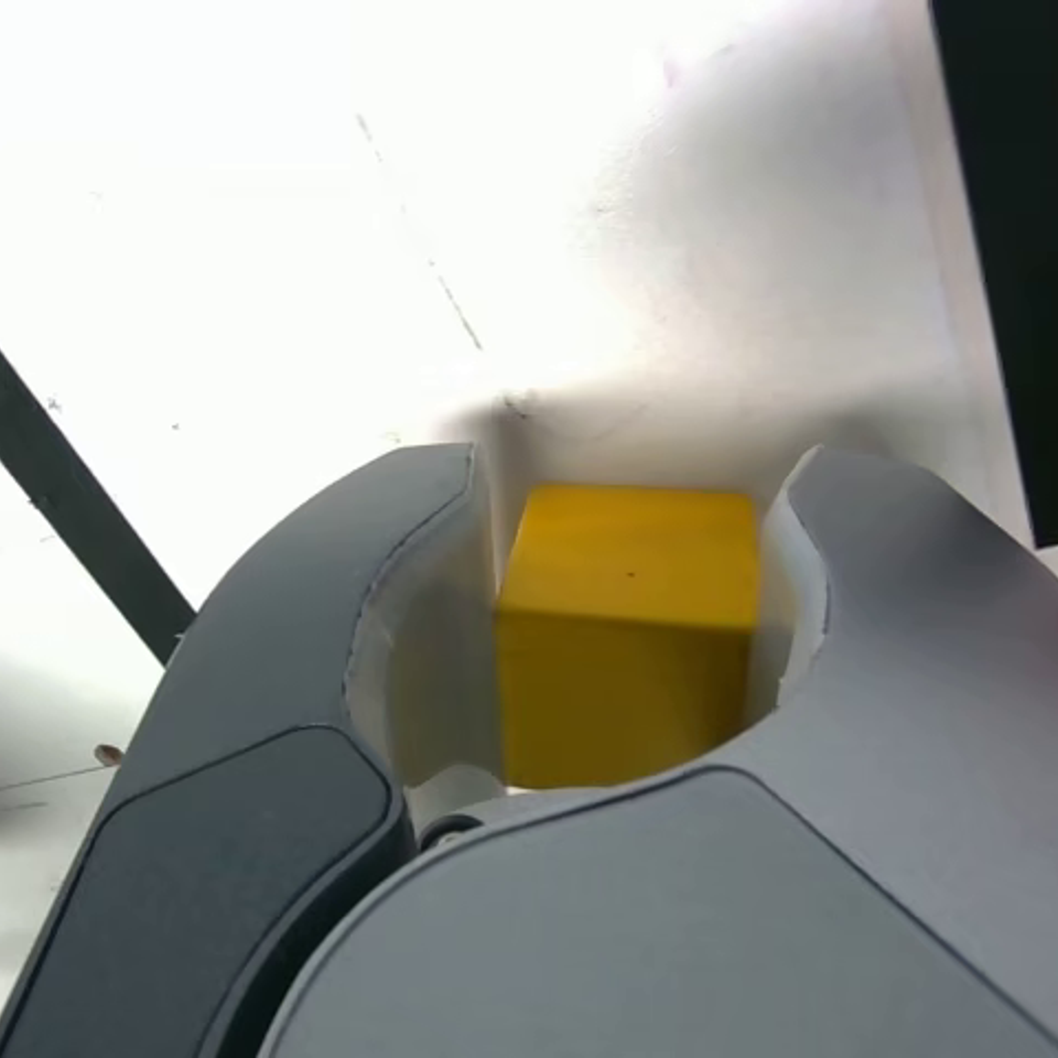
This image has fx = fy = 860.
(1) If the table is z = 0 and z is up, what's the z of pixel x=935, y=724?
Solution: about 8.9 cm
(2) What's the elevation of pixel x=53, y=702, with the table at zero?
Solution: about 0.0 cm
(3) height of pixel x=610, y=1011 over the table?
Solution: about 11.4 cm
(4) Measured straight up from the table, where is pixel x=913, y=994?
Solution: about 11.1 cm
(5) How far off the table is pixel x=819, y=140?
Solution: about 0.0 cm
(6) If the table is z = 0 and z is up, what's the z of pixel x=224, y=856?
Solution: about 10.5 cm
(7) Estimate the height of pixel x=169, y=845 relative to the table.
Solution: about 10.5 cm
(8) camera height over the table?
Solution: about 14.2 cm
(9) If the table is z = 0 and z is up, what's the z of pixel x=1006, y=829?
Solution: about 9.8 cm
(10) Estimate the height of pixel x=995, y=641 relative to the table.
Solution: about 7.8 cm
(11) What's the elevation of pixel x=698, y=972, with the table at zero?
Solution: about 11.1 cm
